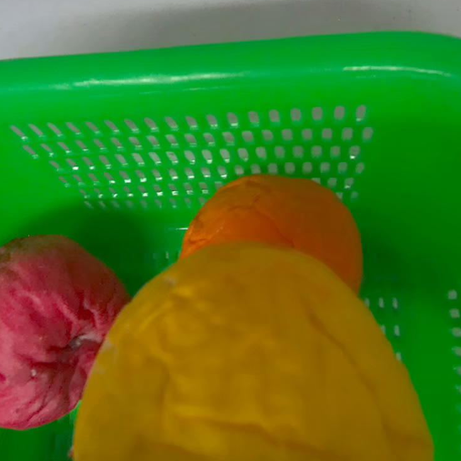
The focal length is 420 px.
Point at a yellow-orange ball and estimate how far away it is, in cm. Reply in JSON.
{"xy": [250, 405], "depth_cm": 6.2}
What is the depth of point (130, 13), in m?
0.260
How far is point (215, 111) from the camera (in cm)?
14.3
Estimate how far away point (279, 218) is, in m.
0.145
